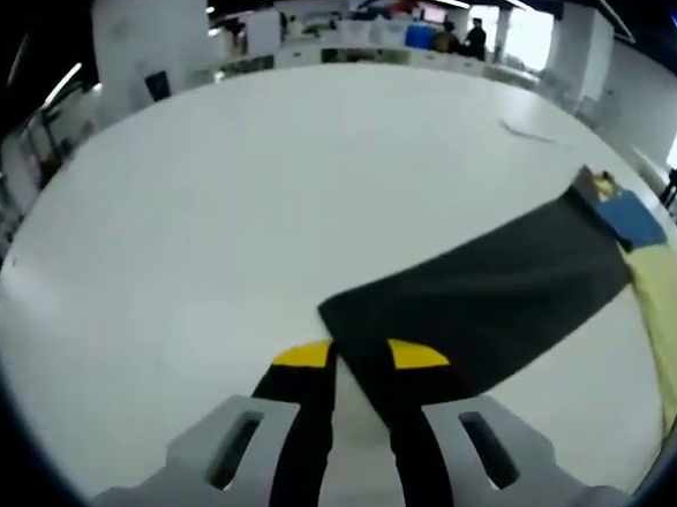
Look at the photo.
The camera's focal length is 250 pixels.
Operator: Say whether the dark grey sleeve located at (486, 286) is located less than 7 cm from the camera that shot this. Answer in JSON.
Robot: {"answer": false}
Operator: Depth check: is the point at (167, 254) in front of the point at (358, 368) from the camera's point of view? Answer in JSON.
Robot: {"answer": false}
Operator: Compute the depth of the point at (376, 53) in camera coordinates. In cm, please. Answer in JSON.
Robot: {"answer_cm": 254.2}
Operator: Nearer to camera: the point at (211, 264), or the point at (476, 339)? Answer in JSON.
Robot: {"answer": "point at (476, 339)"}
